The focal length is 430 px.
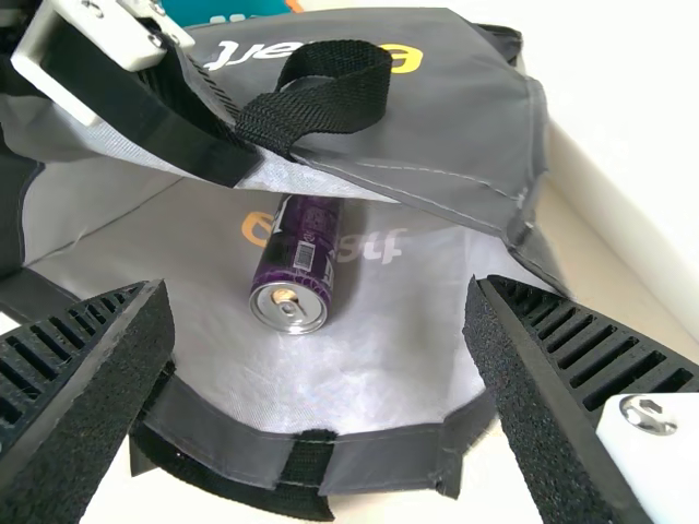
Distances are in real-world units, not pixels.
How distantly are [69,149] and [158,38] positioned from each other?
74mm

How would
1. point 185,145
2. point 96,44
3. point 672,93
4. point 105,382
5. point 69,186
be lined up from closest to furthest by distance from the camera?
point 105,382
point 96,44
point 185,145
point 69,186
point 672,93

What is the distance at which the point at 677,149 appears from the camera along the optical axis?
0.952 feet

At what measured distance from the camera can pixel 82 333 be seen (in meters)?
0.088

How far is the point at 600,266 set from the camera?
37.3 cm

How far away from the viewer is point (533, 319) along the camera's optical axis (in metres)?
0.092

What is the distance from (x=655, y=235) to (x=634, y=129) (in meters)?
0.083

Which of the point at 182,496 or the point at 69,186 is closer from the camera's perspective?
the point at 69,186

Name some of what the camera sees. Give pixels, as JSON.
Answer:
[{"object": "purple can", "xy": [300, 251]}]

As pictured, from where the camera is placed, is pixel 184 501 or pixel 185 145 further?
pixel 184 501

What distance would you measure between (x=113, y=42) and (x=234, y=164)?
0.068 m

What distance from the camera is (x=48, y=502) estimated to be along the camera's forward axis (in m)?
0.063

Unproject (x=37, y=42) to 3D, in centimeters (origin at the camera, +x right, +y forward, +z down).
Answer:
(-11.8, 16.0, -8.3)

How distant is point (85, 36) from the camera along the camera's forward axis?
159 millimetres

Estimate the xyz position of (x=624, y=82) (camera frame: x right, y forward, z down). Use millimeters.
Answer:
(201, 312, -132)

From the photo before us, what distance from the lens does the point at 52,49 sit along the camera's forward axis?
16.1 centimetres

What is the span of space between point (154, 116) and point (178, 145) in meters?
0.015

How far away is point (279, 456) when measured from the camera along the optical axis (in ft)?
0.961
